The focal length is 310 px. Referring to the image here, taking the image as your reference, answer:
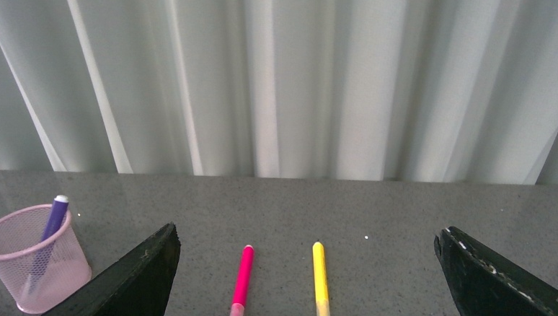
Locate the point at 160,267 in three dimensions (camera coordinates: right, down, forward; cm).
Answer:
(-3.2, 3.0, 8.4)

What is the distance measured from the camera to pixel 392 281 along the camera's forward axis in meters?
0.409

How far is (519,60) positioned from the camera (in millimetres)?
541

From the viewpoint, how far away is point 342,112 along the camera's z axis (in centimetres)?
59.1

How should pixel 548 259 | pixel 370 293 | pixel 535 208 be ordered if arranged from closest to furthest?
pixel 370 293 → pixel 548 259 → pixel 535 208

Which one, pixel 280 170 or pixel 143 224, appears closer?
pixel 143 224

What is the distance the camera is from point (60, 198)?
376 mm

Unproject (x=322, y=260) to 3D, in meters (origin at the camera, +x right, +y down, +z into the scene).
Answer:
(0.060, 0.143, 0.430)

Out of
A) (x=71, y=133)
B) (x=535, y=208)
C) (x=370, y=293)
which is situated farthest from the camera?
(x=71, y=133)

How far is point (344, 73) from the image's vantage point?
1.829 feet

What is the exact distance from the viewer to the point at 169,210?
22.06 inches

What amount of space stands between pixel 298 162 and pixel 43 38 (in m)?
0.520

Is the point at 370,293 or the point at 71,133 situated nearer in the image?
the point at 370,293

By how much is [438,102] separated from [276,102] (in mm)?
289

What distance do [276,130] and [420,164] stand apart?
30.1 centimetres

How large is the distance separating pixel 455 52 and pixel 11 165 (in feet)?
3.128

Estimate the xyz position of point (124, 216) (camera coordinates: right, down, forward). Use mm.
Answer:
(-272, 104, 547)

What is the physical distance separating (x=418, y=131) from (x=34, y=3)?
0.725 meters

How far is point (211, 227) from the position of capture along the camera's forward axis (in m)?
0.514

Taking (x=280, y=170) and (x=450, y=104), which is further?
(x=280, y=170)

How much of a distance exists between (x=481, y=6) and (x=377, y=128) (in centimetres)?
23.5

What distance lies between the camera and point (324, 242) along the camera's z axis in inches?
18.77

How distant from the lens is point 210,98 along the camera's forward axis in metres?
0.589
